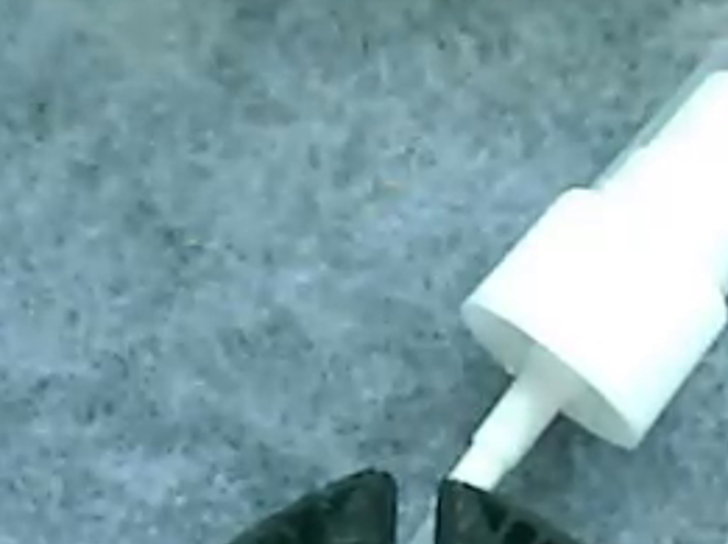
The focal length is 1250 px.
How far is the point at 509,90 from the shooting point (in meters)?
0.143

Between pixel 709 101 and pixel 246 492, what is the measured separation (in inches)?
2.54

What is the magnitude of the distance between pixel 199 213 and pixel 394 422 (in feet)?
0.104

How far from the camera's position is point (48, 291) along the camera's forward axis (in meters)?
0.141

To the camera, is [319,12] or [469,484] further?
[319,12]

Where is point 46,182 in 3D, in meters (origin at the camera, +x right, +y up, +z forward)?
(-0.035, 0.010, 0.143)

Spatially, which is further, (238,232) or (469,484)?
(238,232)

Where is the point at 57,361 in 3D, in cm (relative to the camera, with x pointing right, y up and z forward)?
(-3.3, -1.0, 14.0)

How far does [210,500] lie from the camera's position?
0.137 m

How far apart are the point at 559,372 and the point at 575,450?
0.067 ft

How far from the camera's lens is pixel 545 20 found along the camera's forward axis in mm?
144

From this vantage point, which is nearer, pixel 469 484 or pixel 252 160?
pixel 469 484

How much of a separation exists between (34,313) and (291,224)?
29 millimetres

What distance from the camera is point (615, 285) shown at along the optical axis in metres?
0.119

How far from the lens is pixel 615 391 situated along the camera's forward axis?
0.117 metres

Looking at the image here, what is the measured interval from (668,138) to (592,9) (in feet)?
0.074

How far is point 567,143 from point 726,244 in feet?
0.085

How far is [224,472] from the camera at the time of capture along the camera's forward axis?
0.138 meters

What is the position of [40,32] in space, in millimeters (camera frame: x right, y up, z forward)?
(-36, 27, 146)

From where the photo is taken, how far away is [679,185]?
0.409 feet

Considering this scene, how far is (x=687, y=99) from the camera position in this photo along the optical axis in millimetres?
133
